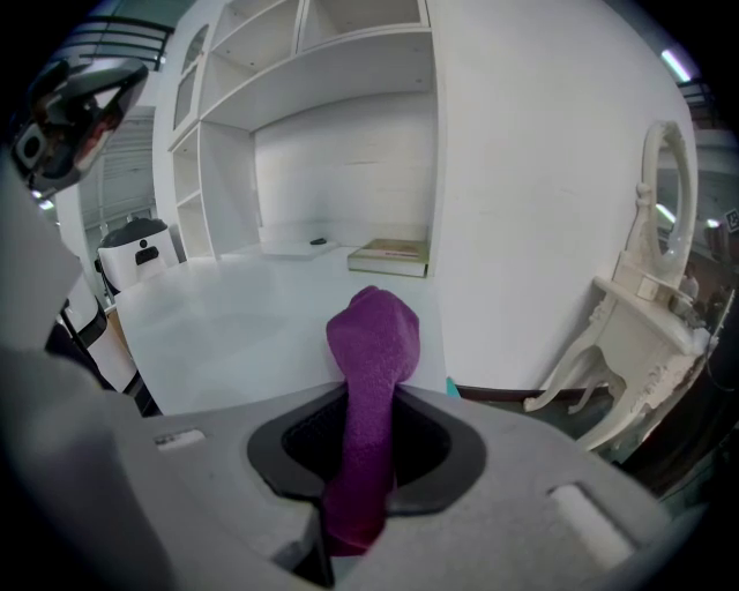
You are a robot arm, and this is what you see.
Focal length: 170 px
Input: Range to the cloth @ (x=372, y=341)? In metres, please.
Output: The cloth @ (x=372, y=341) sits about 0.100 metres away.
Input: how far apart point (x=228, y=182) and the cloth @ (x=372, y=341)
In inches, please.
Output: Roughly 30.0 inches in a straight line.
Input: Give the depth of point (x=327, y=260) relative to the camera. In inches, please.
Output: 16.8 inches, roughly.
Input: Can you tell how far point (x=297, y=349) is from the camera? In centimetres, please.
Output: 16.1 centimetres, roughly.
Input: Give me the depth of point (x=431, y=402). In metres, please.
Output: I'd say 0.075 metres.
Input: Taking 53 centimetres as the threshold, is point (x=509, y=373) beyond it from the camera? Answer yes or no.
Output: yes
